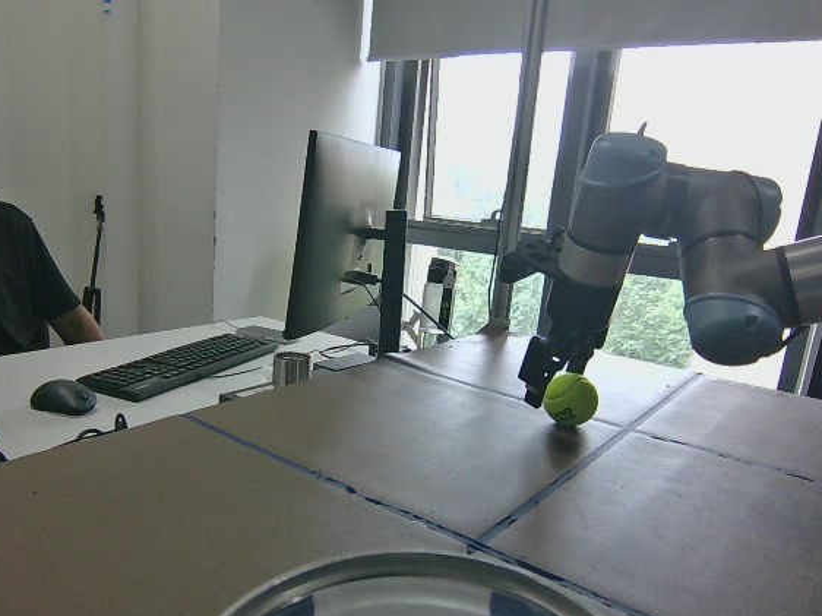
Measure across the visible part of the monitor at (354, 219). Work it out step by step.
Real span ≈ 31.0 cm
Endpoints: (342, 319), (364, 143)
Apparent span = √((364 − 342)² + (319 − 143)²) = 177 px
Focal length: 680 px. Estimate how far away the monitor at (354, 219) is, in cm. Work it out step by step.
Depth = focal length × real span ÷ apparent span = 680 × 31.0 ÷ 177 = 119.1 cm
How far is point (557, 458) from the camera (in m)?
0.76
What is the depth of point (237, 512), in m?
0.59
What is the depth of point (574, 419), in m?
0.84
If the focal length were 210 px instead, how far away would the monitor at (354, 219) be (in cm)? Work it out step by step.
Depth = focal length × real span ÷ apparent span = 210 × 31.0 ÷ 177 = 36.8 cm
